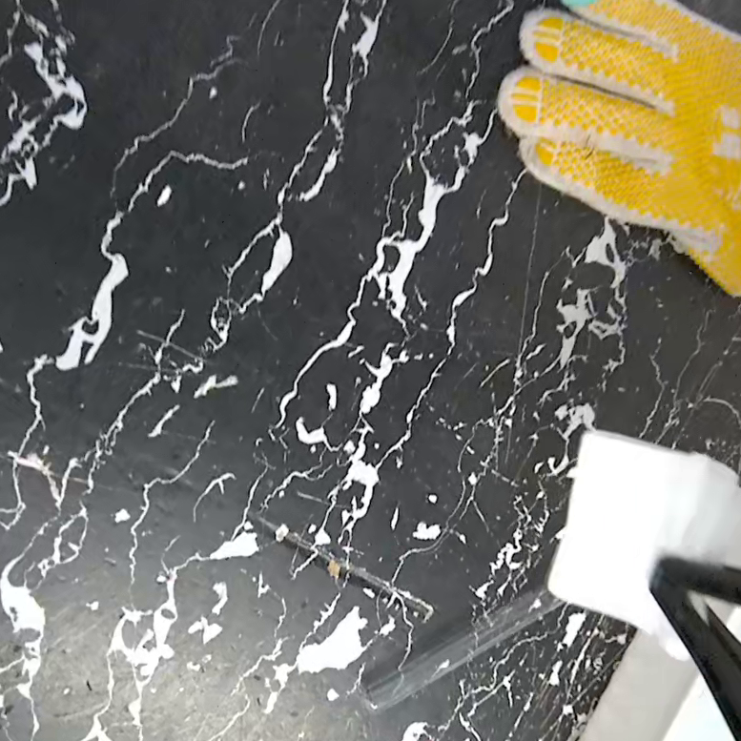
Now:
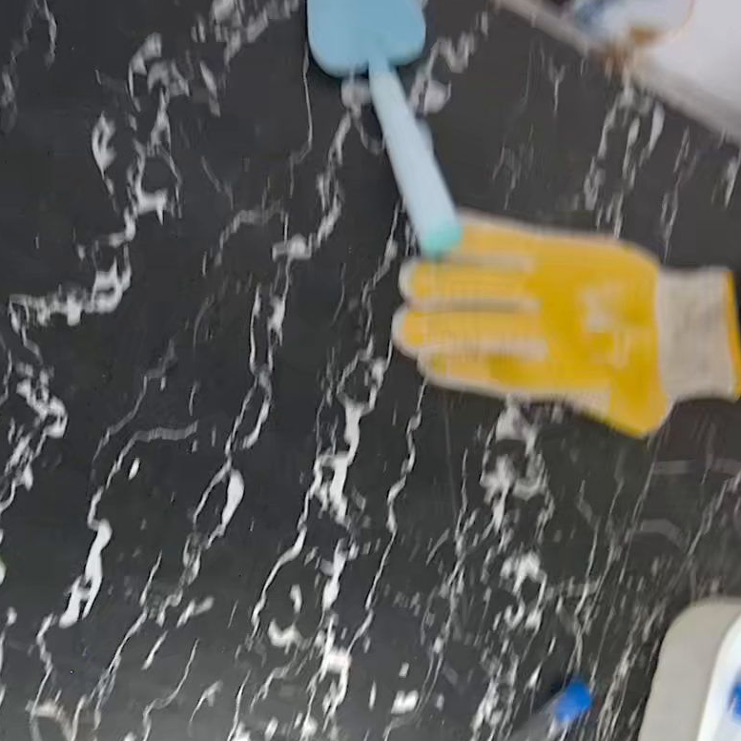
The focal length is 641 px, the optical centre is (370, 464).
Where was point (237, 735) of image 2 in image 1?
[245, 531]
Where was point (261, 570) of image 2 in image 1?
[298, 355]
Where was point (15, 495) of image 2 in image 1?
[12, 193]
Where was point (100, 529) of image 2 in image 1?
[115, 262]
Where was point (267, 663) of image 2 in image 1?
[289, 460]
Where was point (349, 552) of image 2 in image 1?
[399, 356]
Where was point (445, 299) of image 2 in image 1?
[572, 70]
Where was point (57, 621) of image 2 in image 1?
[53, 362]
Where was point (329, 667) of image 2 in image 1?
[355, 477]
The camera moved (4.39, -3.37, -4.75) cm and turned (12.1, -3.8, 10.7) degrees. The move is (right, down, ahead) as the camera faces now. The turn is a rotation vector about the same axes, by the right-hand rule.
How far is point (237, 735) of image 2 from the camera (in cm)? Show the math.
Same point in image 1: (245, 531)
Lens distortion: small, but non-square pixels can throw off triangulation
Depth by eye ≈ 34.8 cm
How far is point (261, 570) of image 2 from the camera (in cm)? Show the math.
Same point in image 1: (298, 355)
Lens distortion: small
Corrected for the turn = (298, 355) rotated by (-12.1, 3.8, -10.7) degrees = (335, 502)
Parallax in x = 335 − 261 = 74 px
Pixels from centre = 335 − 370 = -35 px
Depth = (focal length × move right − pixels from centre × move ahead) ÷ parallax = (641 × 4.39 − (-35) × (-4.75)) ÷ 74 = (2813.99 − 166.25) ÷ 74 = 2647.74 ÷ 74 = 35.8 cm
